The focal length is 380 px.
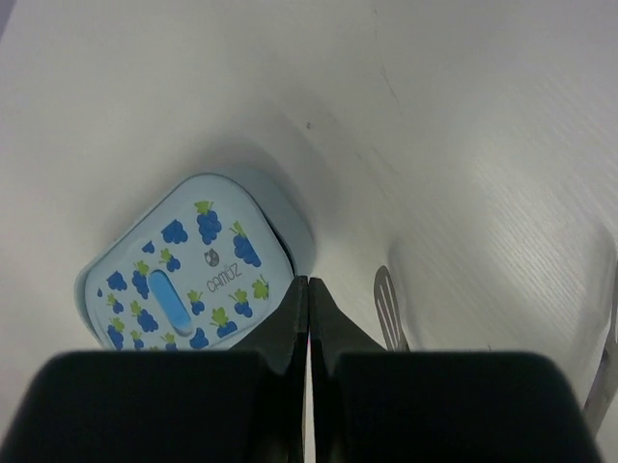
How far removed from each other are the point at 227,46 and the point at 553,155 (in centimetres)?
19.9

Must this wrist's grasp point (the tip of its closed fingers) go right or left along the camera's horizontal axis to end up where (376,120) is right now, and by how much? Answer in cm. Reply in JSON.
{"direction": "right", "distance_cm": 3.9}

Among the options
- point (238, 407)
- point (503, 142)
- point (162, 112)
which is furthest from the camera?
point (162, 112)

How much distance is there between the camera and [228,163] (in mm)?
258

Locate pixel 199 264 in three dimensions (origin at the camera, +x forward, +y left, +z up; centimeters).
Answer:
(23.2, 7.0, -1.8)

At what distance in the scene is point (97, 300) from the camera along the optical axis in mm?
274

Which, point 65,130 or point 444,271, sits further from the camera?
point 65,130

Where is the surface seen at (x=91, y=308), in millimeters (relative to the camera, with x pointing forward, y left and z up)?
(279, 165, -54)

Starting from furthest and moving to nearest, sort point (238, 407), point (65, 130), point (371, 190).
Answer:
point (65, 130) > point (371, 190) > point (238, 407)

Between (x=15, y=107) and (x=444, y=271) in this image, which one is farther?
(x=15, y=107)

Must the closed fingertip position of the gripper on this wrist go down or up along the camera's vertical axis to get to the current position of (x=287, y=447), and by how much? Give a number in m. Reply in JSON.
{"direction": "down", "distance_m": 0.019}

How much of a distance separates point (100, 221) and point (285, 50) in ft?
0.685

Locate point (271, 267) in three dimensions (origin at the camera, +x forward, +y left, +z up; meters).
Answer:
(0.215, 0.023, -0.018)

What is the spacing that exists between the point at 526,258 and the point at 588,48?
0.111 m

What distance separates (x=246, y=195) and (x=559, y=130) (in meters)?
0.168

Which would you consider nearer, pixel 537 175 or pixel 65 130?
pixel 537 175

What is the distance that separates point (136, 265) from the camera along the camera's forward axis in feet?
0.822

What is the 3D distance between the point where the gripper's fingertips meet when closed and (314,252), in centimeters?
10.7

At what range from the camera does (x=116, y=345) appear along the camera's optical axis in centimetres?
28.2

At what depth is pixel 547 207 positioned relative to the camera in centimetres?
20.7

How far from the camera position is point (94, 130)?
11.25 inches

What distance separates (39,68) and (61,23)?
0.139 ft

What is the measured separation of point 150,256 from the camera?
0.244 m

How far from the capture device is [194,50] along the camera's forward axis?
241mm

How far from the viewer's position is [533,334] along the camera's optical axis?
0.757 ft

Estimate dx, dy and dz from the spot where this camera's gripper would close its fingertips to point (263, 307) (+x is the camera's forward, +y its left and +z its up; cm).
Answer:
(7.5, 2.8, -2.3)

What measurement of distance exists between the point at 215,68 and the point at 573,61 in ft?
0.653
